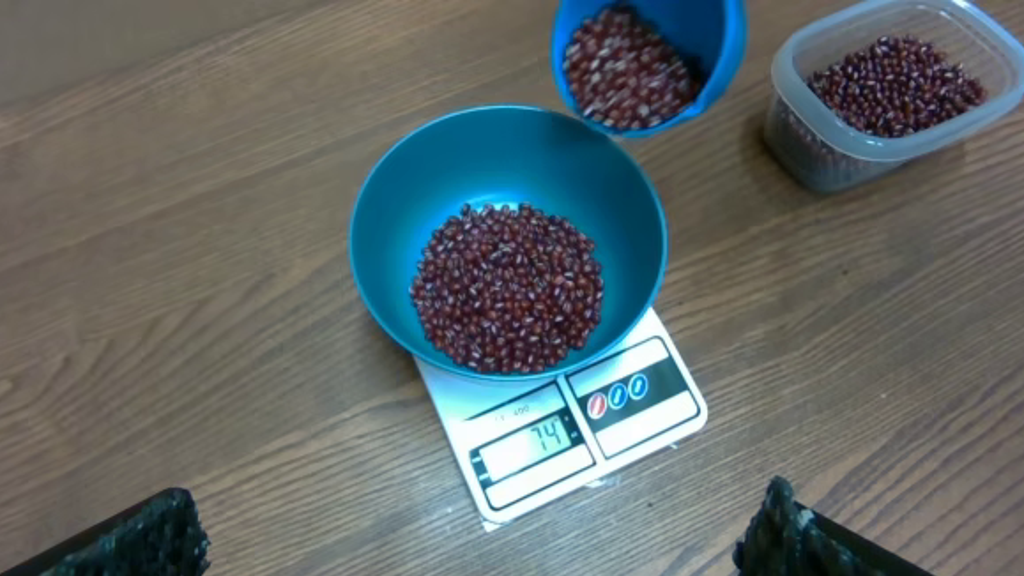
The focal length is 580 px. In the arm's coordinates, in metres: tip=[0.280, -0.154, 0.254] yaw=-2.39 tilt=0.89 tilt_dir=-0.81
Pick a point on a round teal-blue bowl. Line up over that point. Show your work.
Round teal-blue bowl: at (494, 156)
Where the gripper would land: (482, 568)
Offset right in the image ~ 0.006 m
Offset up in the image ~ 0.235 m
Image right, in the arm's axes = (cos(yaw), sin(yaw)) = (cos(-2.39), sin(-2.39)) = (-0.731, -0.683)
Image up, in the arm's axes = (-sin(yaw), cos(yaw)) = (0.683, -0.731)
Move = offset right * image right + offset up * image up = 0.006 * (-0.731, -0.683) + 0.235 * (0.683, -0.731) = (0.156, -0.176) m
Target = tip + move = (0.280, -0.154) + (0.156, -0.176) = (0.436, -0.330) m
Length of the move = sqrt(0.156**2 + (-0.176)**2) = 0.235 m
Already lined up (within 0.02 m)? 0.235 >= 0.02, so no
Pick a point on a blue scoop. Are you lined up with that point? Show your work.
Blue scoop: at (703, 25)
Where the gripper would land: (482, 568)
Offset right in the image ~ 0.103 m
Offset up in the image ~ 0.231 m
Image right, in the arm's axes = (cos(yaw), sin(yaw)) = (cos(-2.39), sin(-2.39)) = (-0.731, -0.683)
Image up, in the arm's axes = (-sin(yaw), cos(yaw)) = (0.683, -0.731)
Move = offset right * image right + offset up * image up = 0.103 * (-0.731, -0.683) + 0.231 * (0.683, -0.731) = (0.082, -0.239) m
Target = tip + move = (0.280, -0.154) + (0.082, -0.239) = (0.362, -0.393) m
Length of the move = sqrt(0.082**2 + (-0.239)**2) = 0.253 m
Lined up (within 0.02 m)? 0.253 >= 0.02, so no
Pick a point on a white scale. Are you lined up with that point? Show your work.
White scale: at (545, 433)
Where the gripper would land: (482, 568)
Offset right in the image ~ 0.038 m
Offset up in the image ~ 0.074 m
Image right, in the arm's axes = (cos(yaw), sin(yaw)) = (cos(-2.39), sin(-2.39)) = (-0.731, -0.683)
Image up, in the arm's axes = (-sin(yaw), cos(yaw)) = (0.683, -0.731)
Move = offset right * image right + offset up * image up = 0.038 * (-0.731, -0.683) + 0.074 * (0.683, -0.731) = (0.023, -0.080) m
Target = tip + move = (0.280, -0.154) + (0.023, -0.080) = (0.303, -0.234) m
Length of the move = sqrt(0.023**2 + (-0.080)**2) = 0.083 m
Lined up (within 0.02 m)? 0.083 >= 0.02, so no
